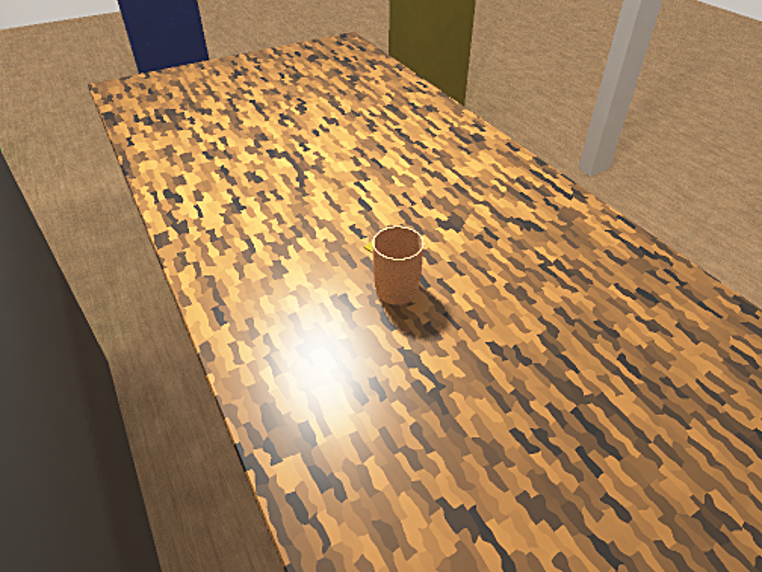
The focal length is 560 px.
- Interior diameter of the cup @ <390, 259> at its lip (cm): 6.6 centimeters
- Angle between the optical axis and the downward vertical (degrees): 45°
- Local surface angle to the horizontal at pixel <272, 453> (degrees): 0°
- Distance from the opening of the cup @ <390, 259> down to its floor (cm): 8.5 centimeters
